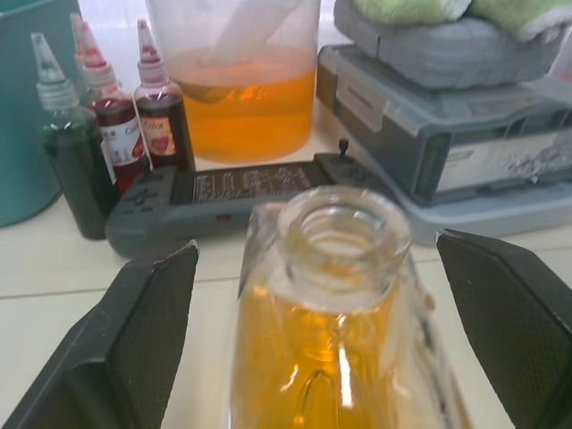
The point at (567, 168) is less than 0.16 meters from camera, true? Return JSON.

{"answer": false}

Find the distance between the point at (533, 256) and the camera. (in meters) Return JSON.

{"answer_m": 0.072}

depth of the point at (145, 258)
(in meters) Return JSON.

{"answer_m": 0.076}

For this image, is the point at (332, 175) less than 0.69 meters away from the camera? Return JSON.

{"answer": true}

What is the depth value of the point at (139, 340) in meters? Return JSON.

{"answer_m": 0.063}

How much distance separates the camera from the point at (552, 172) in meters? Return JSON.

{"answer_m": 0.271}

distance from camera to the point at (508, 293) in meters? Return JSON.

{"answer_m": 0.069}

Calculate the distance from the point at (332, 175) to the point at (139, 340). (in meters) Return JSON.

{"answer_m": 0.244}

